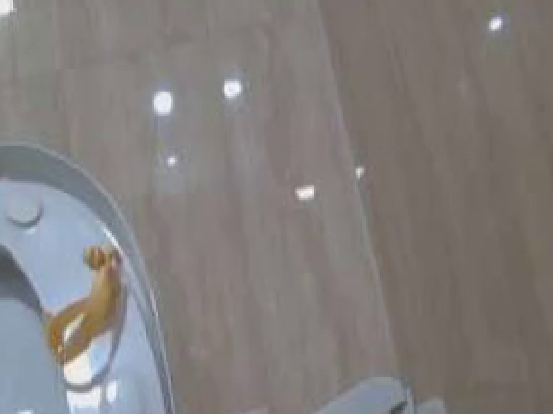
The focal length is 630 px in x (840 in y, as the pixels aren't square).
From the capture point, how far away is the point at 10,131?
84.7 cm

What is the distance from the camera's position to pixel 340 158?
857 mm

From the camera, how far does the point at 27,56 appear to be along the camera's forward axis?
0.884 metres

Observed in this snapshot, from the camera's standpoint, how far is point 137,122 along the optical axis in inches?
33.77

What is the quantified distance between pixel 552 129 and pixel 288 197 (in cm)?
43.2

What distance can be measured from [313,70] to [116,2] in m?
0.293

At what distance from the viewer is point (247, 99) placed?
2.896ft

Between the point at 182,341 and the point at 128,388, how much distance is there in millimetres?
242

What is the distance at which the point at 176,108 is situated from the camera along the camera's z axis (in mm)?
872

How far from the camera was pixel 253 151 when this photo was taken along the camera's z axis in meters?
0.852

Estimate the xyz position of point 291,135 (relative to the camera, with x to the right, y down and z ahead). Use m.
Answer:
(0.020, -0.071, 0.865)

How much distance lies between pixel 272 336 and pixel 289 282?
0.187 ft

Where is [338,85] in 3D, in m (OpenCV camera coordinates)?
(0.084, -0.124, 0.889)

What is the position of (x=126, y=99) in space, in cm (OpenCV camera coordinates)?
(-20.6, -10.9, 87.0)

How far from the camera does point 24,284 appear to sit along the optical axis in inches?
24.90

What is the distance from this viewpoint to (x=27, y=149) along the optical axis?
2.225 ft

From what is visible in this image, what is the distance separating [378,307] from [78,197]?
0.379 metres

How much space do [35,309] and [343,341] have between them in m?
0.366
